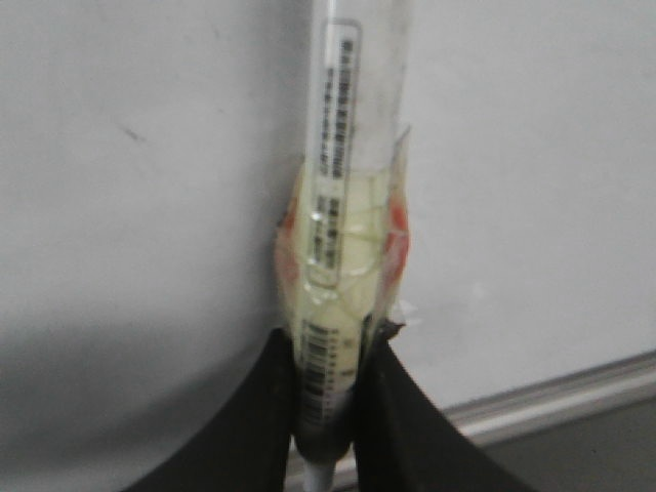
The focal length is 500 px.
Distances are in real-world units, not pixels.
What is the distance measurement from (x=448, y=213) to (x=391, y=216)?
0.038 meters

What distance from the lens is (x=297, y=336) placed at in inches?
3.96

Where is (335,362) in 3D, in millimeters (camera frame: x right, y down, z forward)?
(1, 27, 99)

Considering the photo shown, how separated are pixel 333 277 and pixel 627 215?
98 millimetres

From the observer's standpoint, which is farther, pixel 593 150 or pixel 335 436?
pixel 593 150

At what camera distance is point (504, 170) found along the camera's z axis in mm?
126

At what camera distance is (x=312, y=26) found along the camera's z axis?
0.100 m

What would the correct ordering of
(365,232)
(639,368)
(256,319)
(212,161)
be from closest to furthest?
(365,232) < (212,161) < (256,319) < (639,368)

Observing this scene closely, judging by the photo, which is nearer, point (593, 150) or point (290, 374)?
point (290, 374)

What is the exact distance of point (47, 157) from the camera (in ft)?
0.327

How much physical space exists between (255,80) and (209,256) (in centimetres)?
4.1

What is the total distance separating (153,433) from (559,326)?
4.77 inches

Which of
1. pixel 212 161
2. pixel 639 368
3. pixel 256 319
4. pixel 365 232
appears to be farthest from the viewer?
pixel 639 368

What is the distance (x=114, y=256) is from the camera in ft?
0.366

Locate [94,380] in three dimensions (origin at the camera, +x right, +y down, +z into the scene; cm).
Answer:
(-5.7, 3.8, 12.4)

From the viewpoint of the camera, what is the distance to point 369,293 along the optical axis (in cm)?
9.4

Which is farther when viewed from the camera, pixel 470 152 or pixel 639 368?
pixel 639 368

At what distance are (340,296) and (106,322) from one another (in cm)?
6.0

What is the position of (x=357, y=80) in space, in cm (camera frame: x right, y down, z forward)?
(0.4, -2.2, 7.6)

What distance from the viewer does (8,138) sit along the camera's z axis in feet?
0.318

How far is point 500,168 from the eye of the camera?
12.6 cm

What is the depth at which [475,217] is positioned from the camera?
5.13 inches
